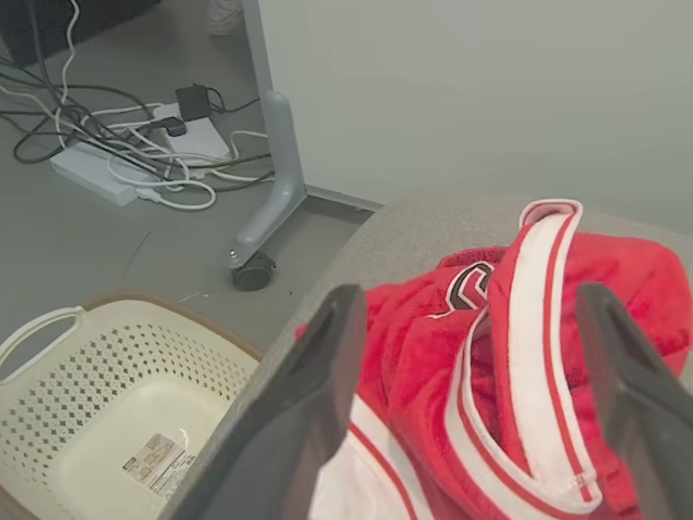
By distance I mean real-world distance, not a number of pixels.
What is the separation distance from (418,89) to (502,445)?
0.592m

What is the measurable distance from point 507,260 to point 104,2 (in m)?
1.792

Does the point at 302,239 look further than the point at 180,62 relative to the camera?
No

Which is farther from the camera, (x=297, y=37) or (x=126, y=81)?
(x=126, y=81)

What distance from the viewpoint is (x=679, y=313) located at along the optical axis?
0.213 meters

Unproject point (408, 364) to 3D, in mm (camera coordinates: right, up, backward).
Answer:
(27, -46, -237)

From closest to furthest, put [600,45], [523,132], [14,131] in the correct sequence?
[600,45]
[523,132]
[14,131]

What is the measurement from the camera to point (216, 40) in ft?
5.564

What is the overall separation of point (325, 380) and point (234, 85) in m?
1.498

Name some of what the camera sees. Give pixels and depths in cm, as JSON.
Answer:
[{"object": "white power strip", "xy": [100, 169], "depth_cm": 116.9}, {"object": "cream perforated basket", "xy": [100, 411], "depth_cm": 75.3}, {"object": "garment", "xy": [535, 357], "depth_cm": 20.4}]

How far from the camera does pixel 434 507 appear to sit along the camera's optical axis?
0.698ft

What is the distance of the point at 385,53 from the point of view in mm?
695

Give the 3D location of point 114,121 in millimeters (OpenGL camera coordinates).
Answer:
(-494, 304, -1308)

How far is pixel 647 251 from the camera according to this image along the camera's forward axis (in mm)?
231

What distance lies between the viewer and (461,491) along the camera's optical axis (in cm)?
18.8

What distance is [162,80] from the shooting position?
59.81 inches

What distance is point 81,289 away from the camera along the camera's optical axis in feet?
3.147

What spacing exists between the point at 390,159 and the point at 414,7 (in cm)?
23.2
